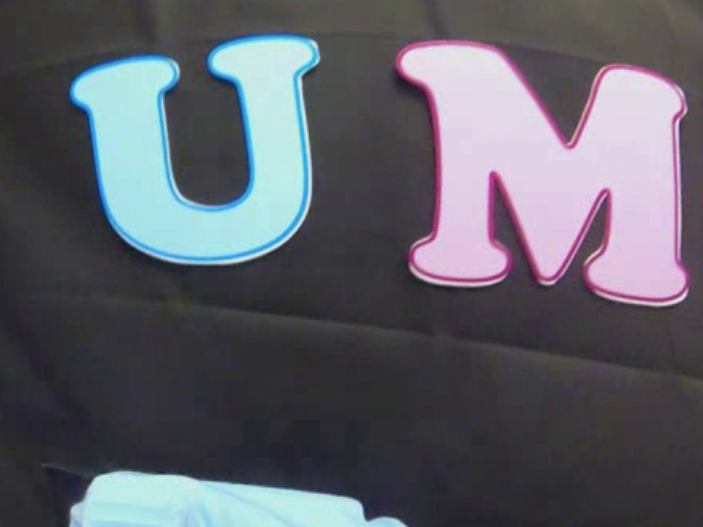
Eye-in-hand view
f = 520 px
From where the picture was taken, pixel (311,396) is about 63.2 cm away.
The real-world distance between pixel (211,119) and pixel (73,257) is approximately 29.6 cm.
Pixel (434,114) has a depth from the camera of 55.7 cm.
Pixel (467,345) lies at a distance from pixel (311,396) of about 20.9 cm.
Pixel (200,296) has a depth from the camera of 63.2 cm.
